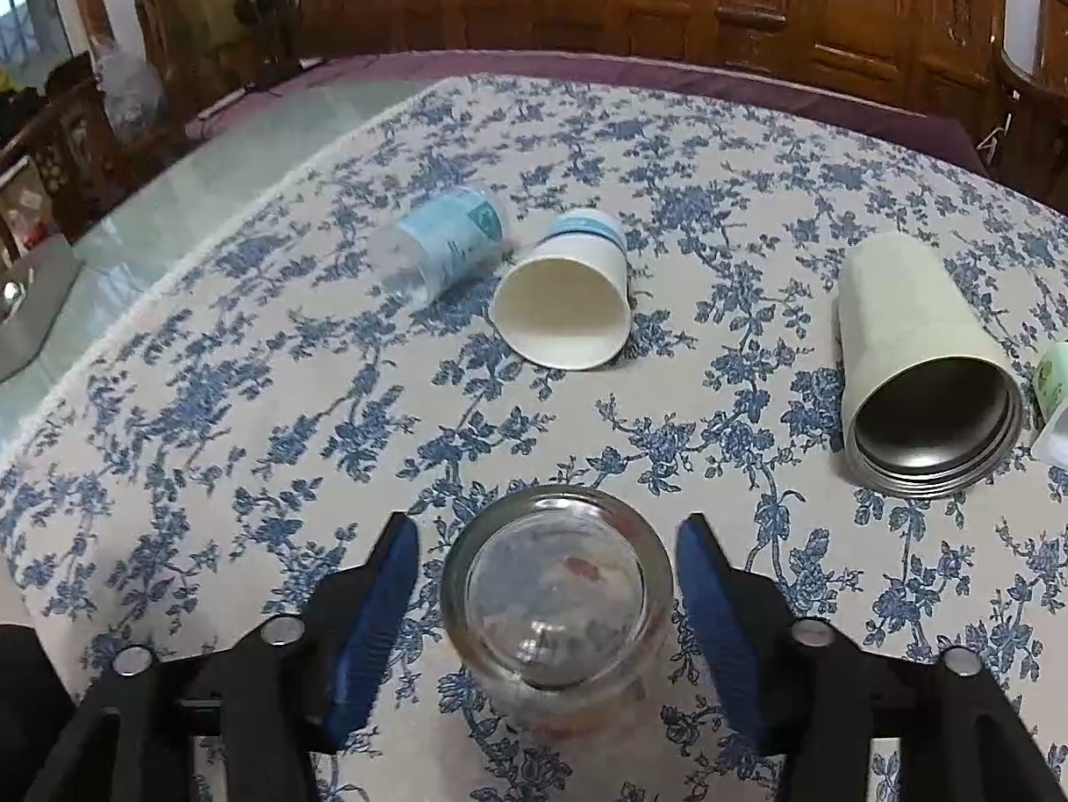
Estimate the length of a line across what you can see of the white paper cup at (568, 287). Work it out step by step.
True size ≈ 6.7 cm
Edge pixels: (530, 253), (626, 339)
Apparent size = √((626 − 530)² + (339 − 253)²) = 129 px
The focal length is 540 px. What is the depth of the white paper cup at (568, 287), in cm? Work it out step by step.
Depth = focal length × true size / apparent size = 540 × 6.7 / 129 = 28.0 cm
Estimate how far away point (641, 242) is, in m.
0.375
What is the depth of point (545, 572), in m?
0.113
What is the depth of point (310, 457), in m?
0.274
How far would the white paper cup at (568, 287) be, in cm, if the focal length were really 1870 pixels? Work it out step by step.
Depth = focal length × true size / apparent size = 1870 × 6.7 / 129 = 97.1 cm
